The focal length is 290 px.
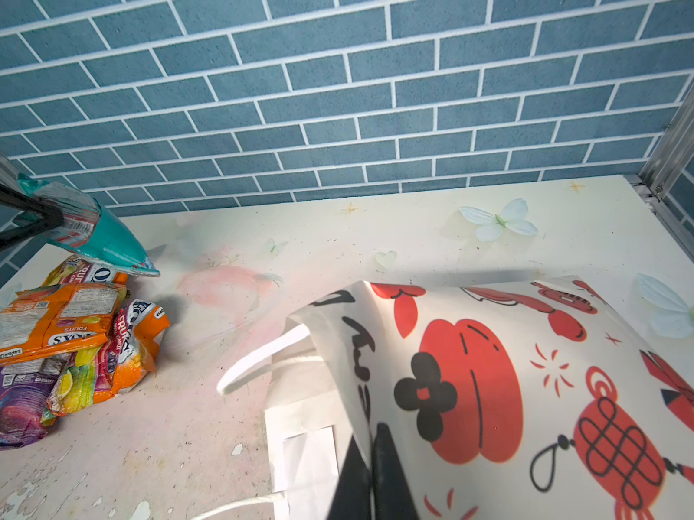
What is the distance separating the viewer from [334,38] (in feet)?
1.34

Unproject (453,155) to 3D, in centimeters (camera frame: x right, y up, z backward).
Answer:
(18.7, 16.8, -50.1)

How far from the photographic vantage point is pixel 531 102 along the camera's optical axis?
426mm

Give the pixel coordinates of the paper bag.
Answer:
(485, 382)

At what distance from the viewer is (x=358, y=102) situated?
46.2cm

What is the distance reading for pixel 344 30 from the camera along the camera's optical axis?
40.2 centimetres

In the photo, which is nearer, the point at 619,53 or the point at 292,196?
the point at 619,53

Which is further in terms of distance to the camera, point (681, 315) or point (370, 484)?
point (681, 315)

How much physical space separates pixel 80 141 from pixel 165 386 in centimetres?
48.6

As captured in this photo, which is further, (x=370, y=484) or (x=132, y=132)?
(x=132, y=132)

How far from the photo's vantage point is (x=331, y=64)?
432 mm

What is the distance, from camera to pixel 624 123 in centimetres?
42.9

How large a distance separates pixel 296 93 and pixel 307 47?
0.205 ft

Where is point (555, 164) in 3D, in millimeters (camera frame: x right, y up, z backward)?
(361, 155, -487)

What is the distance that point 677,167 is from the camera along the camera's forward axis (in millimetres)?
434

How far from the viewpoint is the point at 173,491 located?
30.4 cm

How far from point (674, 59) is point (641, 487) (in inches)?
20.61

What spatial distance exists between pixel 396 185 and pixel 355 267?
0.646 ft
